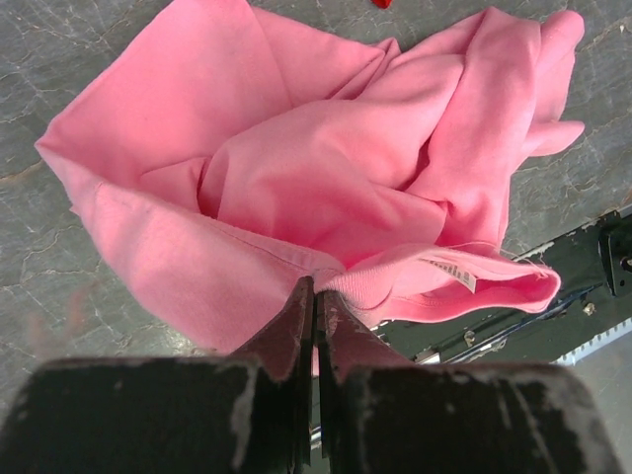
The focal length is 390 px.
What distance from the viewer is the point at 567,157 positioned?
325 millimetres

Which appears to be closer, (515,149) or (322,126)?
(322,126)

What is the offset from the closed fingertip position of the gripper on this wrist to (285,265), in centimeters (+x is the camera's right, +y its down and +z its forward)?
(-1.3, -0.7, 1.2)

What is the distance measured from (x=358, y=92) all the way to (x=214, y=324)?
16.4 cm

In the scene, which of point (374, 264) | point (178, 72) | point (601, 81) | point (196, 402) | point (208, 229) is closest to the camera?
point (196, 402)

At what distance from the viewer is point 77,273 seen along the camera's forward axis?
0.758ft

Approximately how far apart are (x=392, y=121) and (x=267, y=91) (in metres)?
0.076

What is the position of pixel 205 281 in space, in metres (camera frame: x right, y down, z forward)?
(-0.052, 0.020, 0.171)

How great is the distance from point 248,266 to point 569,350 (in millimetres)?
343

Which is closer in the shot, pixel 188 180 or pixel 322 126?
pixel 322 126

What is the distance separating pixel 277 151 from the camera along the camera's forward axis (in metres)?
0.187

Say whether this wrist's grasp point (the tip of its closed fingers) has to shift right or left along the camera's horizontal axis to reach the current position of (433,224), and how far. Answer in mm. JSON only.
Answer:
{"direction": "right", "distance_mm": 65}

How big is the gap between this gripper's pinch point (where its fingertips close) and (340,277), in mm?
17

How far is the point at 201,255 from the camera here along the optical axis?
0.169 m

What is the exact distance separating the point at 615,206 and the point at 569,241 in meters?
0.060

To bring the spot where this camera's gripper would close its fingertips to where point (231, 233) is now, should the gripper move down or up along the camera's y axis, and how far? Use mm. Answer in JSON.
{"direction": "up", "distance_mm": 20}

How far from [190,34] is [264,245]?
5.22 inches

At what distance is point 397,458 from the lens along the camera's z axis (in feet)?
0.095

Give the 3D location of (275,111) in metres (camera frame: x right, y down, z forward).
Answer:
(-0.028, -0.074, 0.228)

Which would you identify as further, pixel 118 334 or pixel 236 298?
pixel 118 334

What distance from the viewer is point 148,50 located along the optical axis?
8.27 inches

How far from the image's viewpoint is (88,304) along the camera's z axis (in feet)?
0.774

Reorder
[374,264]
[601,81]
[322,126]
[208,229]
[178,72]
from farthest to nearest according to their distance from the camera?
[601,81] > [178,72] > [322,126] > [208,229] > [374,264]

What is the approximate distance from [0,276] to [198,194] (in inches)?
4.89

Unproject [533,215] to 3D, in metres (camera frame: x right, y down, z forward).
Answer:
(0.180, -0.018, 0.325)

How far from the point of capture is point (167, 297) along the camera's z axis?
0.578ft

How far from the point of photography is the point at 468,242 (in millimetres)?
224
